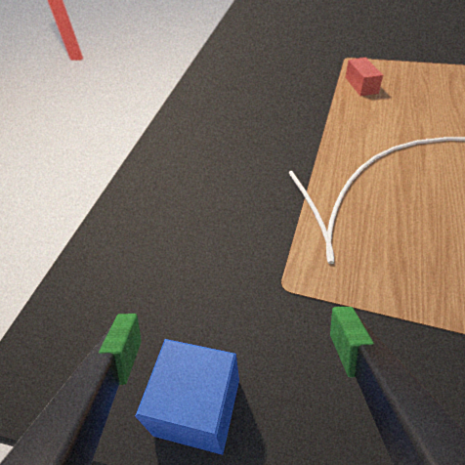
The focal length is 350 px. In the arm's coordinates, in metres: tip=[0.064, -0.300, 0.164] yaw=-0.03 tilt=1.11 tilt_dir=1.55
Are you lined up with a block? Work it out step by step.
Block: at (190, 396)
Going straight down, the gripper lands at: (245, 415)
Gap right in the image ≈ -0.028 m
Gap up in the image ≈ -0.001 m
Image right, in the arm's axes = (cos(yaw), sin(yaw)) = (cos(-0.03), sin(-0.03)) = (1.000, -0.030)
Image up, in the arm's axes = (-sin(yaw), cos(yaw)) = (0.030, 1.000)
Move = gap right × image right + gap up × image up = -0.028 × (1.000, -0.030) + (-0.001) × (0.030, 1.000) = (-0.028, 0.000) m
New position = tip + move = (0.064, -0.300) + (-0.028, 0.000) = (0.036, -0.300) m
Distance to move = √((-0.028)² + 0.000²) = 0.028 m
Lined up (within 0.02 m)? 0.028 ≥ 0.02, so no
